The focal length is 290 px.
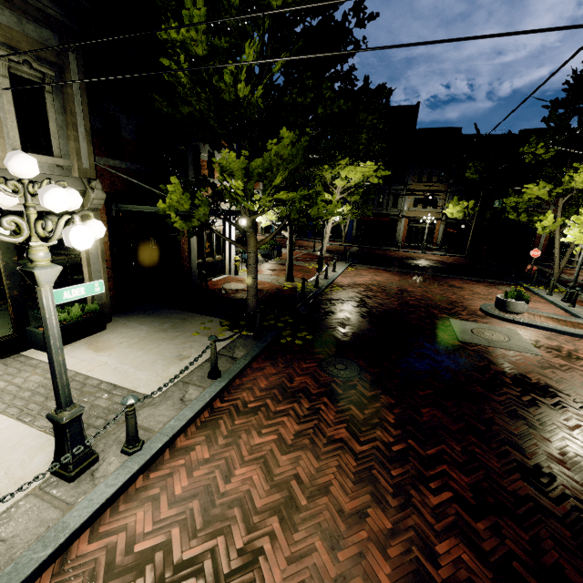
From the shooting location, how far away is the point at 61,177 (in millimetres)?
6340

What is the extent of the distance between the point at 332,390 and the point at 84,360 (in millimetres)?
5267

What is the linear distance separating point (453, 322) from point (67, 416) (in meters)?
10.7

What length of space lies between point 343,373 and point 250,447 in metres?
2.87

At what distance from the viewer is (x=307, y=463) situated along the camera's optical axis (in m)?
4.17

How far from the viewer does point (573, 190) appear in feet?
45.1

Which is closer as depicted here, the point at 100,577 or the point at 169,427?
the point at 100,577

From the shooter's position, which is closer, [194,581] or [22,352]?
[194,581]

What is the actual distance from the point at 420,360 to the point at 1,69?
34.7ft

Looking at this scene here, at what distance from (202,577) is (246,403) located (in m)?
2.65

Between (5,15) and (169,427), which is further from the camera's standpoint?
(5,15)

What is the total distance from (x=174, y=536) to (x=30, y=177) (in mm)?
3966

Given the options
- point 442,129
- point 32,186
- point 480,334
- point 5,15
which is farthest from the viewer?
point 442,129

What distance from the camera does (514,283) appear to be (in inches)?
680

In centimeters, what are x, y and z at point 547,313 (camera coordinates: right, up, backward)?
(999, -87, -1136)

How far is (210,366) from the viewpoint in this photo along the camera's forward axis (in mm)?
5793

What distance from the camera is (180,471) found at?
3.93 metres

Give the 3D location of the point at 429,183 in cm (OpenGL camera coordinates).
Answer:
(1488, 1164, -3142)

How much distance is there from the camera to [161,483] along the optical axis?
375cm

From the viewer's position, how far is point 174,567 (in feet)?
9.51

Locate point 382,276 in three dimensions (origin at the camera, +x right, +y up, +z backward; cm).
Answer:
(531, 88, -1708)

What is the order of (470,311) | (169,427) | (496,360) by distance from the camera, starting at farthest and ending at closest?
(470,311), (496,360), (169,427)

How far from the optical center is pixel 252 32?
5449 mm
